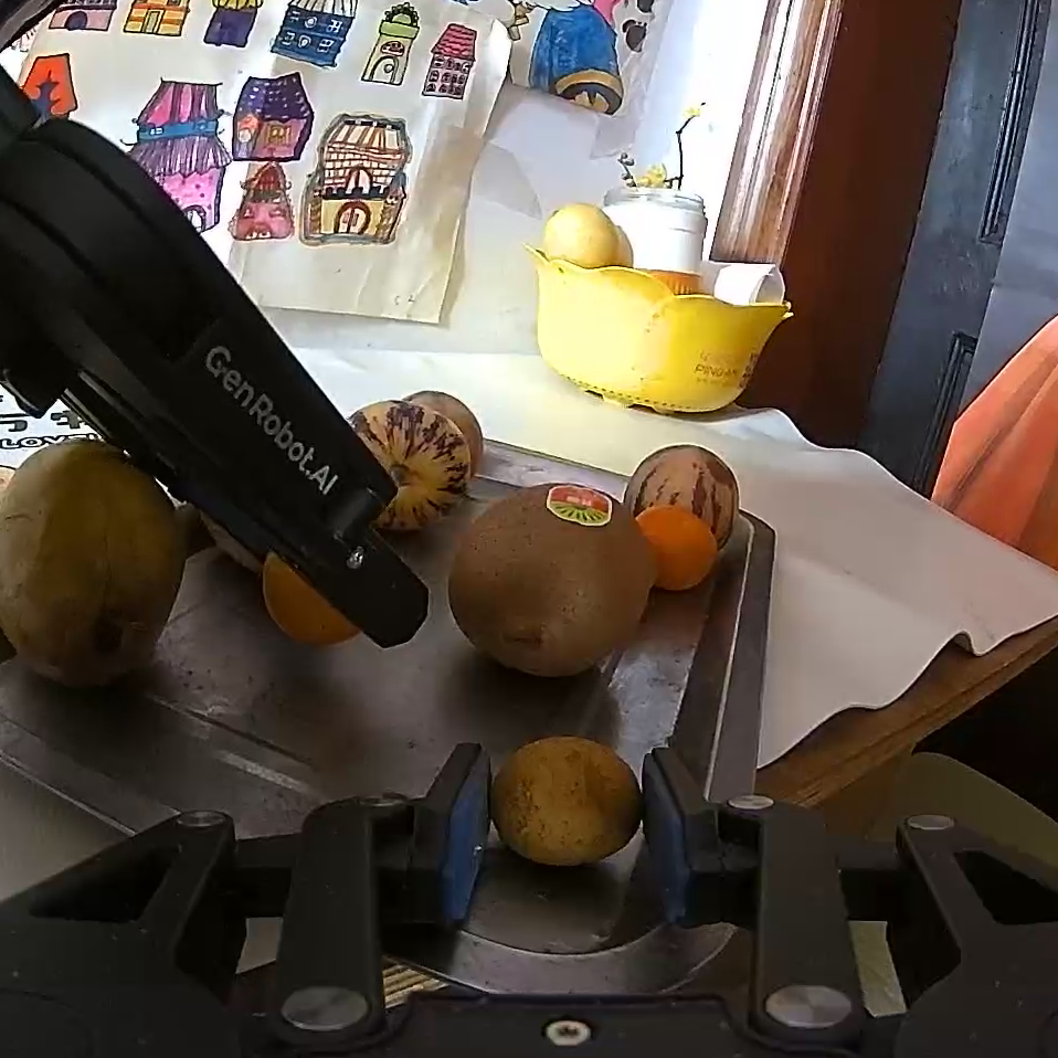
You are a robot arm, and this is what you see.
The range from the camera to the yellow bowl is 56.7 centimetres.
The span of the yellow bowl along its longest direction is 16.9 centimetres.
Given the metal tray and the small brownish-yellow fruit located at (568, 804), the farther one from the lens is the metal tray.
